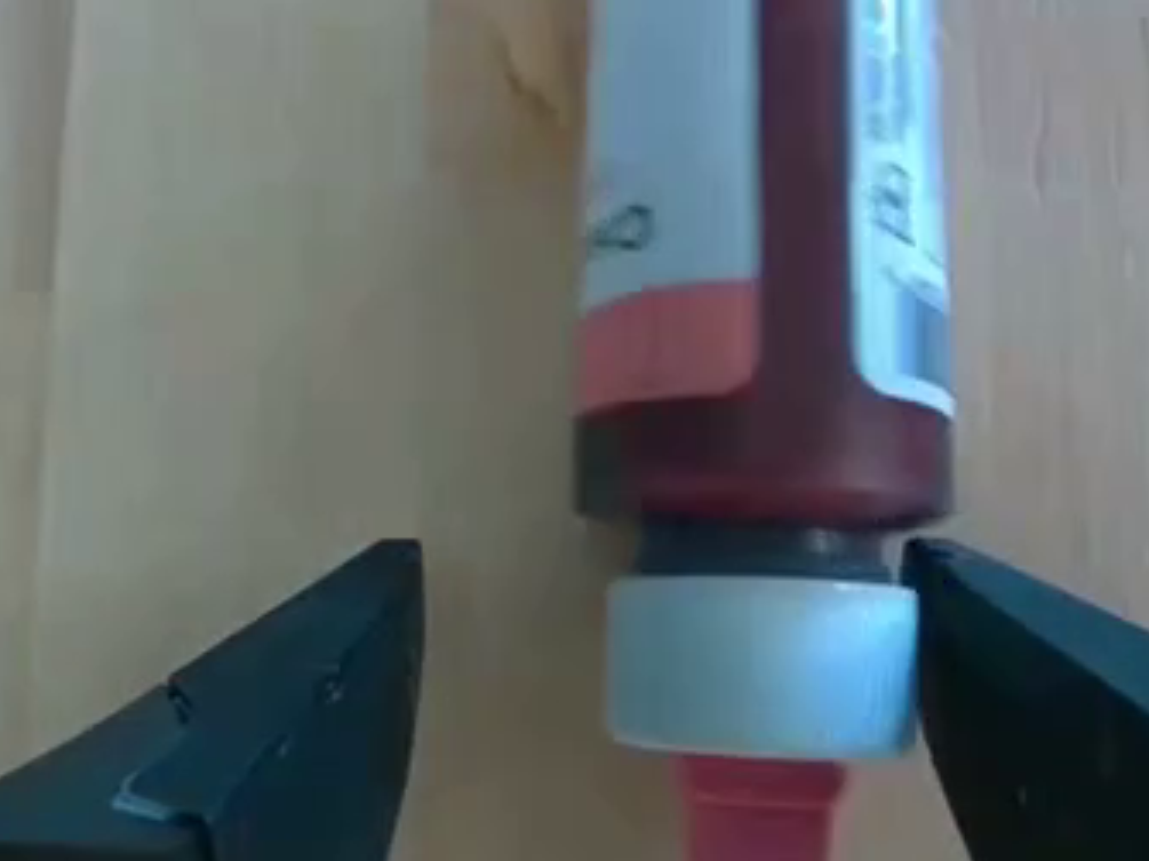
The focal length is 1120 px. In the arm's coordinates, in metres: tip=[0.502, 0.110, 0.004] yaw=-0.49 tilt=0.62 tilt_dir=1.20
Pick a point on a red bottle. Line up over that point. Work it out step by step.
Red bottle: pixel (766, 293)
Where the gripper would land: (692, 606)
Offset right in the image ≈ 0.007 m
Offset up in the image ≈ 0.024 m
Image right, in the arm's axes = (cos(yaw), sin(yaw)) = (cos(-0.49), sin(-0.49)) = (0.882, -0.471)
Image up, in the arm's axes = (-sin(yaw), cos(yaw)) = (0.471, 0.882)
Move = offset right · image right + offset up · image up = 0.007 · (0.882, -0.471) + 0.024 · (0.471, 0.882) = (0.017, 0.018) m
Goal = tip + move = (0.502, 0.110) + (0.017, 0.018) = (0.519, 0.128) m
Length of the move = √(0.017² + 0.018²) = 0.025 m
Lined up to begin with (within 0.02 m)? 0.025 ≥ 0.02, so no
